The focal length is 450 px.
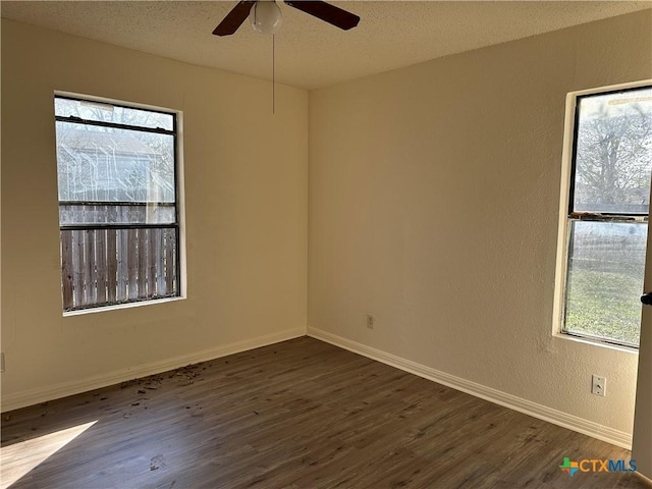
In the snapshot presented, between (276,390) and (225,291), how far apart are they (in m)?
1.14

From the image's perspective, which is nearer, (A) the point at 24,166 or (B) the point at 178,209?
(A) the point at 24,166

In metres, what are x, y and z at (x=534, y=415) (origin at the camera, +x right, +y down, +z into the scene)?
(1.39, 1.14, 2.99)

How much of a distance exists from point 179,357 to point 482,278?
2.54 meters

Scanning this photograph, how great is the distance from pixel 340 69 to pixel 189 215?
5.81 ft

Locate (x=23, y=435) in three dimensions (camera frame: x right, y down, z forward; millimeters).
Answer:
(-1793, 1134, 2656)

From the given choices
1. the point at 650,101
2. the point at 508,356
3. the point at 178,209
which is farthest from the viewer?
the point at 178,209

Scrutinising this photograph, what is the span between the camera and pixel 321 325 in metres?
4.62

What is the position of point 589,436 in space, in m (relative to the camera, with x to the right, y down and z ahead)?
(1.61, 1.18, 2.74)

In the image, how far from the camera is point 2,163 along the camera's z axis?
9.40ft

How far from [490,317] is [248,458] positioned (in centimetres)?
190

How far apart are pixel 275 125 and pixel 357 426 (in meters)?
2.81

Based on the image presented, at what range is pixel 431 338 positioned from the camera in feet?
11.8

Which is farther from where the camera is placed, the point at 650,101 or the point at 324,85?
the point at 324,85

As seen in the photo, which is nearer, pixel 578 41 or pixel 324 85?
pixel 578 41

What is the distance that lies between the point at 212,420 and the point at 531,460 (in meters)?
1.90

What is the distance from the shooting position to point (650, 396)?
2279 millimetres

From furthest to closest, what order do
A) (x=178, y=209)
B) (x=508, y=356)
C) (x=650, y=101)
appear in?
1. (x=178, y=209)
2. (x=508, y=356)
3. (x=650, y=101)

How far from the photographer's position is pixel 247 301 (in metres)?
4.25

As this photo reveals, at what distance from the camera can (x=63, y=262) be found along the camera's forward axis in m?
3.22

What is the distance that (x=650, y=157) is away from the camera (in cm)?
255

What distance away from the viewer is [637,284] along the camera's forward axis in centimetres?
261

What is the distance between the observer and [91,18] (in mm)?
2795
